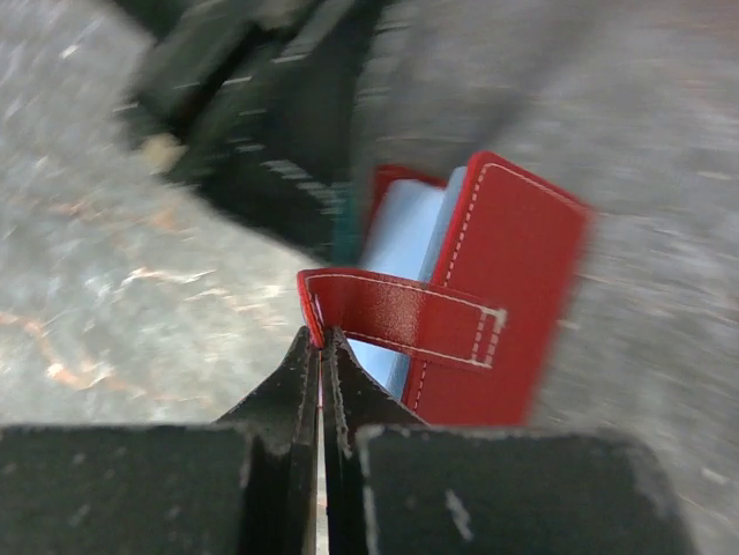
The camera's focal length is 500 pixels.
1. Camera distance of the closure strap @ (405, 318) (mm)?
151 mm, roughly.
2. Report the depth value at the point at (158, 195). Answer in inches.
The camera is 9.0 in from the point at (158, 195).
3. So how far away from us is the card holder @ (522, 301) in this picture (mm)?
About 179 mm.
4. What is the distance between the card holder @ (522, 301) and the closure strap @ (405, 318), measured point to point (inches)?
Best guess: 2.0 in.
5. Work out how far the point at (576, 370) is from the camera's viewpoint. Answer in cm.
About 19.7 cm from the camera.
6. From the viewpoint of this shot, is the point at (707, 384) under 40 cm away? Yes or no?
Yes
